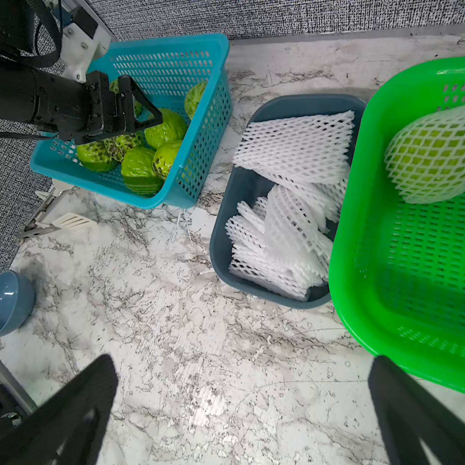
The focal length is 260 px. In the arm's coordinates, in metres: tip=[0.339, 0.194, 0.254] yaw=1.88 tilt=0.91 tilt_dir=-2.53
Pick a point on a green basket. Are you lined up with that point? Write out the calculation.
Green basket: at (346, 258)
Going straight down, the gripper lands at: (323, 352)
Error right in the image ≈ 0.039 m
Error up in the image ≈ 0.077 m
Image right, in the arm's axes = (cos(yaw), sin(yaw)) = (cos(1.88), sin(1.88)) = (-0.304, 0.953)
Image up, in the arm's axes = (-sin(yaw), cos(yaw)) = (-0.953, -0.304)
Move = error right × image right + error up × image up = 0.039 × (-0.304, 0.953) + 0.077 × (-0.953, -0.304) = (-0.085, 0.014) m
Target = tip + move = (0.339, 0.194) + (-0.085, 0.014) = (0.254, 0.208) m
Distance to move = √((-0.085)² + 0.014²) = 0.086 m
Lined up (within 0.02 m)? 0.086 ≥ 0.02, so no
